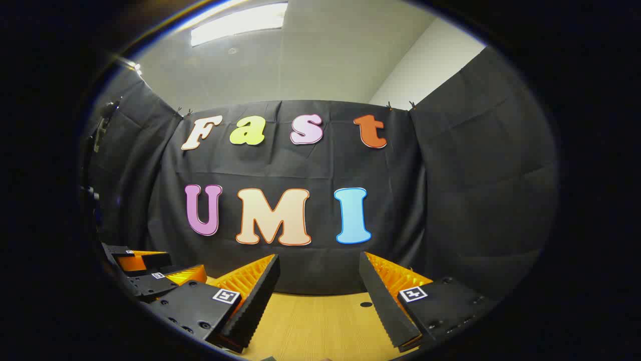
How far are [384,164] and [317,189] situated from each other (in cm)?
42.9

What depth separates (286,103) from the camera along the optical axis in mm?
996

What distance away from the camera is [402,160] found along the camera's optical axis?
0.90 m

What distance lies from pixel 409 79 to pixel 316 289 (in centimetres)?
225.2

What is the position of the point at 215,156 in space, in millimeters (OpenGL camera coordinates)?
(-629, 192, -801)

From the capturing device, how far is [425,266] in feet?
2.33

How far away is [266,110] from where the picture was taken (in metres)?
0.96

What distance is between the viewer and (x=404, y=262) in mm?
760

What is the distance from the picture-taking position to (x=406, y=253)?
2.539 feet

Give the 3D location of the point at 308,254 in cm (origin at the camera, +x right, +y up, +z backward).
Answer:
(-5.8, -38.6, -71.7)

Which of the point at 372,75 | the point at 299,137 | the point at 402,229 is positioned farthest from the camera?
the point at 372,75

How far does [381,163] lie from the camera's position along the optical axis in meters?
0.89

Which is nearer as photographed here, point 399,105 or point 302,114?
point 302,114

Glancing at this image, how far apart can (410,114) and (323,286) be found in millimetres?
1451

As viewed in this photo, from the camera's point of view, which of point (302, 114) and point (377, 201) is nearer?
point (377, 201)

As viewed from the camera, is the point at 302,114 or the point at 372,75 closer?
the point at 302,114

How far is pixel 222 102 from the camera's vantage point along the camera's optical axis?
2102 millimetres

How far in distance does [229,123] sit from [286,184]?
662mm

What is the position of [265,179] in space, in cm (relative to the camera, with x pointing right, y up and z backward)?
(-29.0, 3.1, -80.3)

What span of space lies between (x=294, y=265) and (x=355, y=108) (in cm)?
117.7

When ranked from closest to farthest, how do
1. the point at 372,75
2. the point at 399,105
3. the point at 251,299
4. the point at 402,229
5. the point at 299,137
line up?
the point at 251,299, the point at 402,229, the point at 299,137, the point at 399,105, the point at 372,75

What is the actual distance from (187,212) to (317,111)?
3.583 feet

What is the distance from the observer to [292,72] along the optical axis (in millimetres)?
1712
